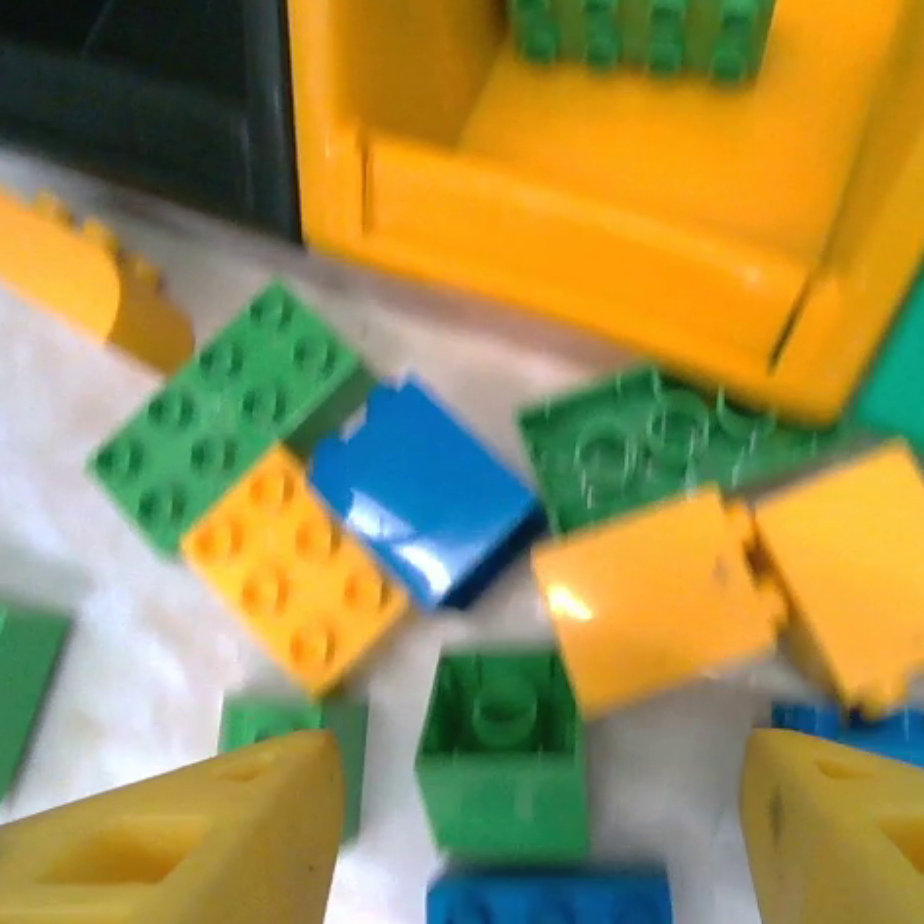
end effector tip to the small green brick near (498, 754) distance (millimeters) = 63
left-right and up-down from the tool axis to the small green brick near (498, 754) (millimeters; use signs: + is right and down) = -8, 43
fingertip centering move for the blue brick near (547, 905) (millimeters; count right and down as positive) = 2, 66
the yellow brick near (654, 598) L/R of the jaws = right
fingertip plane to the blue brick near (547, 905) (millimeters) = 28
